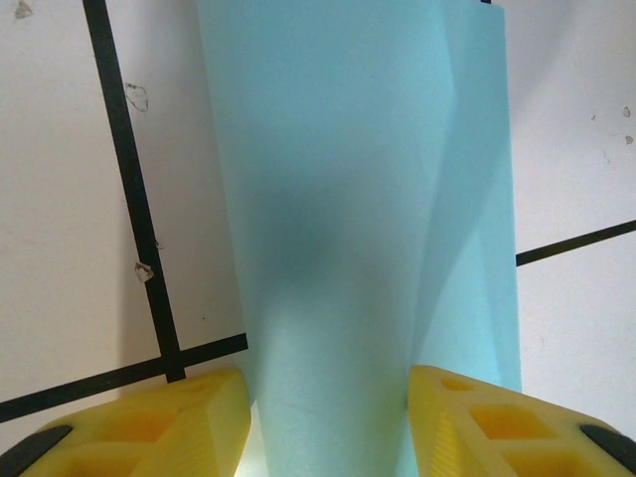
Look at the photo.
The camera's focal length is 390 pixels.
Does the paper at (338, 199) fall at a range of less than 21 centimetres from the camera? yes
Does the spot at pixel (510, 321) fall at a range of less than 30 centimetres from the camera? yes
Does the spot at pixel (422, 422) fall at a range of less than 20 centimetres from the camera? yes
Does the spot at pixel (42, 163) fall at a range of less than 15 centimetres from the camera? yes
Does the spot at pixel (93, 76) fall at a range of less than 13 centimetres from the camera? yes
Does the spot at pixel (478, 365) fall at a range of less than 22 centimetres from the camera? yes
